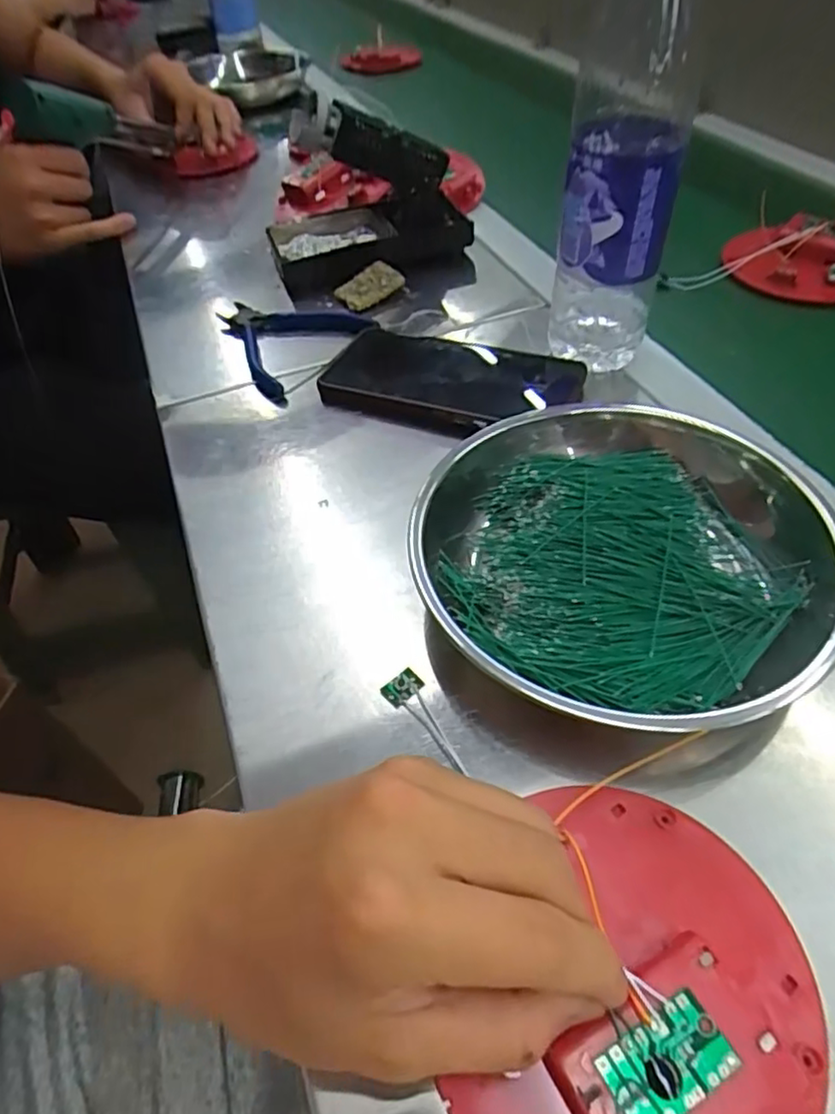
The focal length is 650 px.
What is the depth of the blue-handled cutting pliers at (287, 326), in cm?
48.4
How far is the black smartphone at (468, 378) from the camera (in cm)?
42.5
